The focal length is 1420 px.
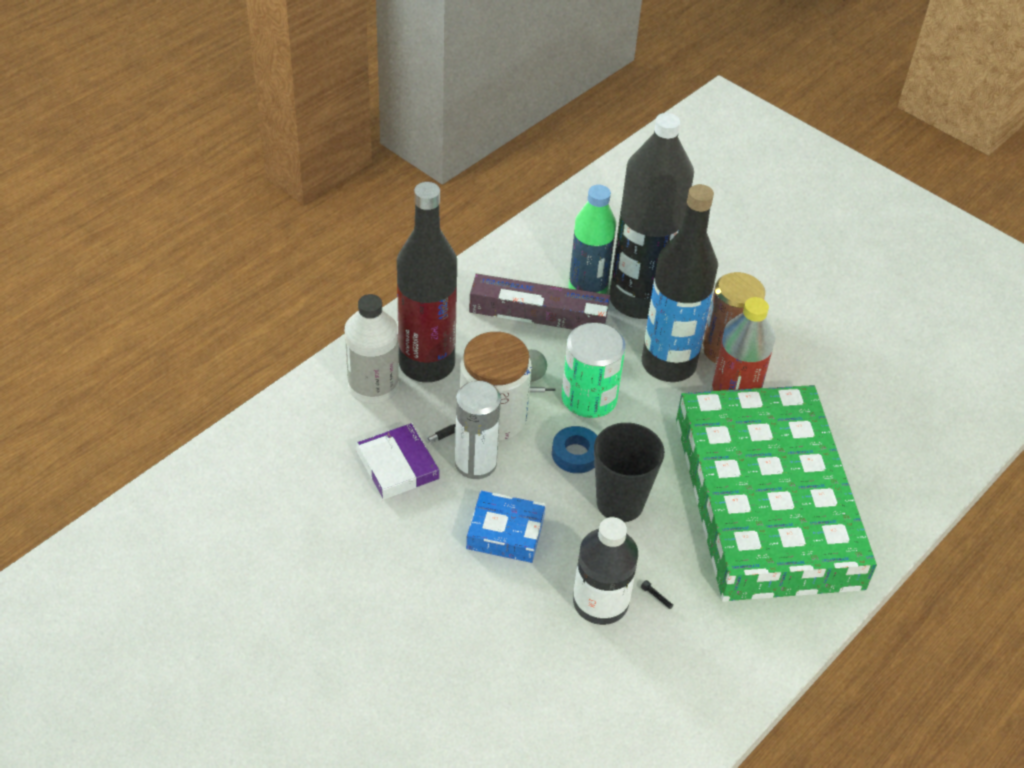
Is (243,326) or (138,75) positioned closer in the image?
(243,326)

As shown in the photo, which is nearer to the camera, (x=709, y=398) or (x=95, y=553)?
(x=95, y=553)

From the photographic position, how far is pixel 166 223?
3238 millimetres

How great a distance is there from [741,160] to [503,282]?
497mm

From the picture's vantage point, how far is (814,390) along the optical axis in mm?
1834

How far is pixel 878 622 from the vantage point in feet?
8.586

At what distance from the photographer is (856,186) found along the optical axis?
7.193ft

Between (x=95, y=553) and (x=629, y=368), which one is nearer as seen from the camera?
(x=95, y=553)

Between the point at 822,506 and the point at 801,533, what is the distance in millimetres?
51

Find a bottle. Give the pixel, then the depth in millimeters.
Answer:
(649, 215), 1841 millimeters

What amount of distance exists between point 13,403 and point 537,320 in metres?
1.385

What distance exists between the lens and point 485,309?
6.443 ft

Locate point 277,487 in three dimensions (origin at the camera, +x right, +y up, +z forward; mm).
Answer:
(-290, -128, 1761)

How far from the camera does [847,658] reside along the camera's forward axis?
256.3 cm

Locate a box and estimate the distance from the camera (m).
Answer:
[505, 526], 1.703 m

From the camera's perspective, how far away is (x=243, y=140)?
135.61 inches

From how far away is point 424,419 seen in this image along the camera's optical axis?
184.4 cm

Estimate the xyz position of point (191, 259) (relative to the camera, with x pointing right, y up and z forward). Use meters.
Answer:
(-0.712, 0.277, 3.165)

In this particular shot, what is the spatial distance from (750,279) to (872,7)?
2.368 m
